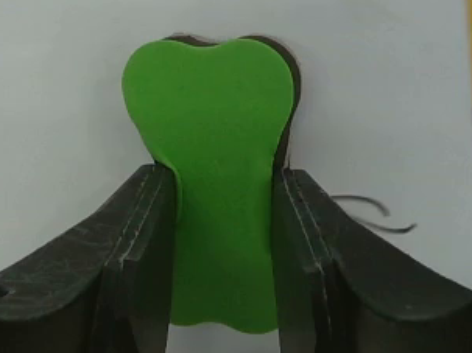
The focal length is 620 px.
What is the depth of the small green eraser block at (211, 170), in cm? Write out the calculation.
Physical size ≈ 6.5 cm
Edge pixels: (211, 45), (211, 321)
Apparent size = 321 - 45 = 276 px
Depth = focal length × physical size / apparent size = 620 × 6.5 / 276 = 14.6 cm
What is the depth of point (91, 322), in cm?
6.3
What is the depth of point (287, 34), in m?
0.154
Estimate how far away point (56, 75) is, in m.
0.151
